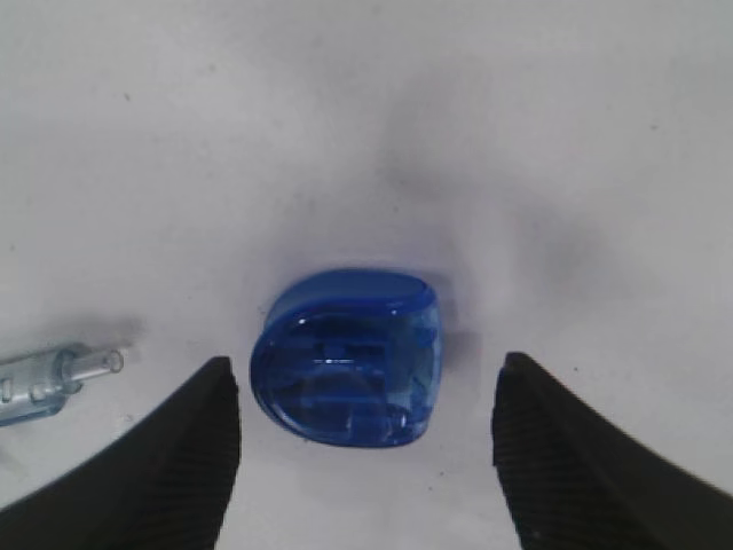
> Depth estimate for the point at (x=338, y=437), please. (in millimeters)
123mm or so.
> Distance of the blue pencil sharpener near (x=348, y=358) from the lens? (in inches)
Its depth is about 4.6in.
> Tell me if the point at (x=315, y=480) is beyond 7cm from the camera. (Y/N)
Y.
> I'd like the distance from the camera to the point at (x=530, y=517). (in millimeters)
99mm or so.
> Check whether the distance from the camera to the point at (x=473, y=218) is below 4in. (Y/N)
N.
